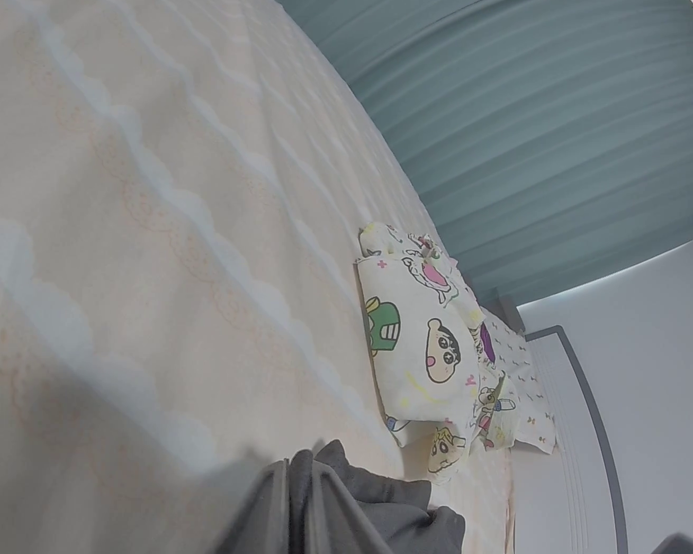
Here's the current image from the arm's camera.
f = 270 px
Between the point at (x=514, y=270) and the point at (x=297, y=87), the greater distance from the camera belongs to the point at (x=514, y=270).
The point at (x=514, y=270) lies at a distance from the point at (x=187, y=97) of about 190.4 centimetres.
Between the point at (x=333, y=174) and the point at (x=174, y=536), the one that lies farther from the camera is the point at (x=333, y=174).
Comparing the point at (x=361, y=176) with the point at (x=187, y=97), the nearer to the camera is the point at (x=187, y=97).
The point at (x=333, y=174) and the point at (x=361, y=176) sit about 11.9 centimetres from each other.
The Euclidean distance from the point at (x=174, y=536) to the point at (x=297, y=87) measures 45.3 centimetres.
